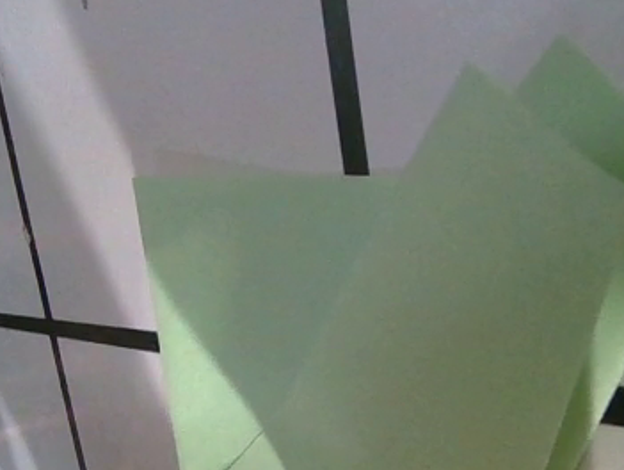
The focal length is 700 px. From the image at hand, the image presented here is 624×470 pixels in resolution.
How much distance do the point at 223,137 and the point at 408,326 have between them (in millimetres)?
39

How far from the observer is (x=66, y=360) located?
0.15 meters

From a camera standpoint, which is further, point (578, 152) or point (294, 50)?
point (294, 50)

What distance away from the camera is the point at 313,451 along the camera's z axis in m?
0.09

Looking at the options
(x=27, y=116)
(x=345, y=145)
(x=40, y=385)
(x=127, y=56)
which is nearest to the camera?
(x=345, y=145)

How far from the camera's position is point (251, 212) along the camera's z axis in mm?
96

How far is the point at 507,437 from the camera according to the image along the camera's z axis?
0.07 metres

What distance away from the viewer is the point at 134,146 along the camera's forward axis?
11.6 cm

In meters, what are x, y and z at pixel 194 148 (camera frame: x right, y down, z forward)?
(-0.017, -0.012, 0.104)

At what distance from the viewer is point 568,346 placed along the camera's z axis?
64 mm

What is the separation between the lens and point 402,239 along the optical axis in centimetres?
7.7

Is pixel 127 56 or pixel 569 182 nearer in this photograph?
pixel 569 182

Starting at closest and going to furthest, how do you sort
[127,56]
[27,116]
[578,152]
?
1. [578,152]
2. [127,56]
3. [27,116]

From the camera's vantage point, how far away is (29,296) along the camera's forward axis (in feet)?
0.54

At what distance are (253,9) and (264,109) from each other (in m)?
0.01

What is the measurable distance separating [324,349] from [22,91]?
9.1cm

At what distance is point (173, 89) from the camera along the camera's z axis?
10.6cm

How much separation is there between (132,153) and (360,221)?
5.1 centimetres

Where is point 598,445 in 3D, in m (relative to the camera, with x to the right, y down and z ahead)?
(0.027, 0.020, 0.063)

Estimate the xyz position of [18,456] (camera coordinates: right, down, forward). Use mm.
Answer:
(-82, 62, 193)

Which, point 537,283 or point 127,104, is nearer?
point 537,283

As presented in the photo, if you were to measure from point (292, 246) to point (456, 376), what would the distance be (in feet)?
0.09

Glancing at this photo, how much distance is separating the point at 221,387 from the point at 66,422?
0.234 feet
